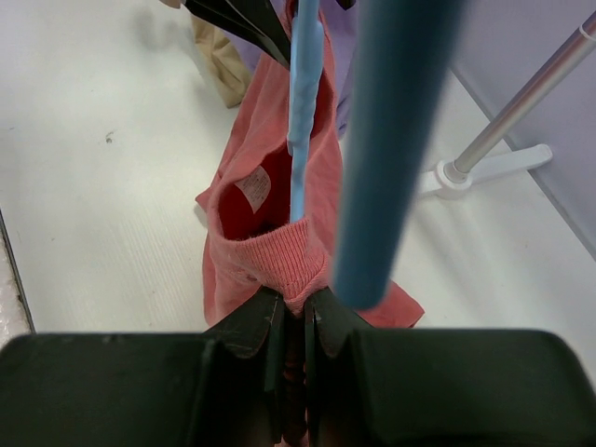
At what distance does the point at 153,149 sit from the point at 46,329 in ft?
0.799

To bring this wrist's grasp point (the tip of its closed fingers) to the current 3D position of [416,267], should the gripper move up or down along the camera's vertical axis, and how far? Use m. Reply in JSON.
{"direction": "down", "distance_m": 0.040}

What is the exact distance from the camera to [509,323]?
0.477 metres

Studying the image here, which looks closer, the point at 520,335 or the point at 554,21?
the point at 520,335

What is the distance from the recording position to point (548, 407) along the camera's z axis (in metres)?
0.030

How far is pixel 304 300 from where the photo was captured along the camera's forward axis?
4.25 inches

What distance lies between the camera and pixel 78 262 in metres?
0.414

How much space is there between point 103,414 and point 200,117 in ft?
1.718

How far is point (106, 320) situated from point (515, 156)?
60.8 cm

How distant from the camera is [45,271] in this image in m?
0.405

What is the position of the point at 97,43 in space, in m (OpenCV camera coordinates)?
(-0.289, -0.262, 0.531)

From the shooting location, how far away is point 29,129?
0.463 m

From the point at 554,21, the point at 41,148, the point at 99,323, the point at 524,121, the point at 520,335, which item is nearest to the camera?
the point at 520,335

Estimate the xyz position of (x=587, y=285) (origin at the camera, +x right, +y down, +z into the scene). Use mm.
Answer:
(419, 91, 520)

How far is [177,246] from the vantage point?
44.1 centimetres

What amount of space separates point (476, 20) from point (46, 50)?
2.187 ft

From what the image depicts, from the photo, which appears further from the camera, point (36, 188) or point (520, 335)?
point (36, 188)

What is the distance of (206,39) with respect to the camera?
523mm

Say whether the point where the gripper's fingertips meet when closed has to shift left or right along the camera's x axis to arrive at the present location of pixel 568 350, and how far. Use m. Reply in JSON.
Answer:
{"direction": "right", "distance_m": 0.025}

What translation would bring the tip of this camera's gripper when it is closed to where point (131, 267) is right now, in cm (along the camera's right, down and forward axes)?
(-18.8, 3.2, 27.3)

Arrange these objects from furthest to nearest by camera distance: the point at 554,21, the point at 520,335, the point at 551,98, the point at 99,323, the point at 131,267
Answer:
the point at 551,98, the point at 554,21, the point at 131,267, the point at 99,323, the point at 520,335

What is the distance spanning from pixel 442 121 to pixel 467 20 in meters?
0.190

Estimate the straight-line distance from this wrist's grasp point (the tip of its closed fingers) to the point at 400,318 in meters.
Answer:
0.297

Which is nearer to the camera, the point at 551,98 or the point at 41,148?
the point at 41,148

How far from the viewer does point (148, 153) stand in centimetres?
48.0

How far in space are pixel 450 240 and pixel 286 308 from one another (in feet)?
1.497

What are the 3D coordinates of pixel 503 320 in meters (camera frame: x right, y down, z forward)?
(0.274, 0.130, 0.477)
